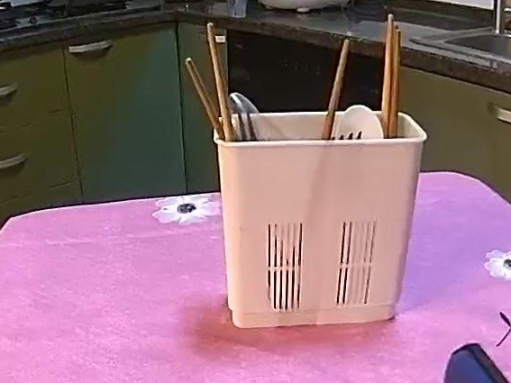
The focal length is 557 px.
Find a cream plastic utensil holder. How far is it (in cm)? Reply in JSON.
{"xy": [318, 219], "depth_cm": 38.4}
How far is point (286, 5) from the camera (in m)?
1.534
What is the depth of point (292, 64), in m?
1.382
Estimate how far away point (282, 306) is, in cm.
42.0
